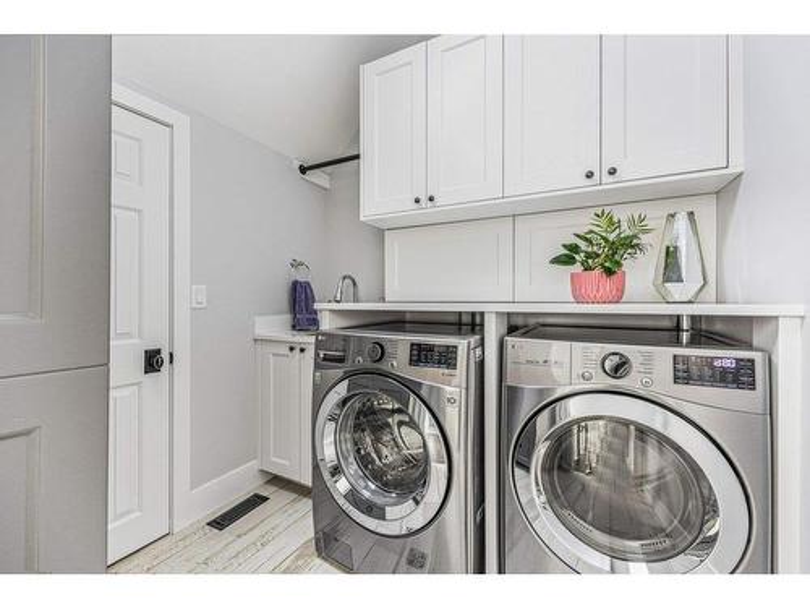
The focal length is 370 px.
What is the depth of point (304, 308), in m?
2.32
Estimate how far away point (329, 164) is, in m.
2.35
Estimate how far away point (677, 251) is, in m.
1.37
